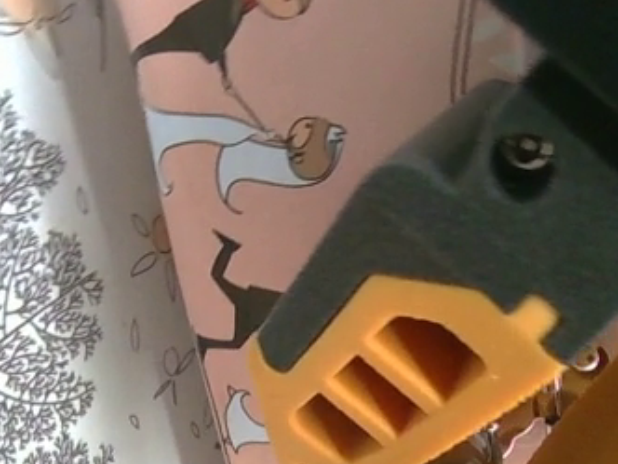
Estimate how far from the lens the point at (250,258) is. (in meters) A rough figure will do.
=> 0.15 meters
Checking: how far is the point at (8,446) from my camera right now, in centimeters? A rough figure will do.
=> 14 centimeters
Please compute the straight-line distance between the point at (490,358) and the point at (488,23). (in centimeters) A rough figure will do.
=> 7 centimeters
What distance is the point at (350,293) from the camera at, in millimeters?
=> 76 millimeters
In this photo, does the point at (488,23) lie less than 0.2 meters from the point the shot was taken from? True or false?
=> True
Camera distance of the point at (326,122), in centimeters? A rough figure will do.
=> 13 centimeters
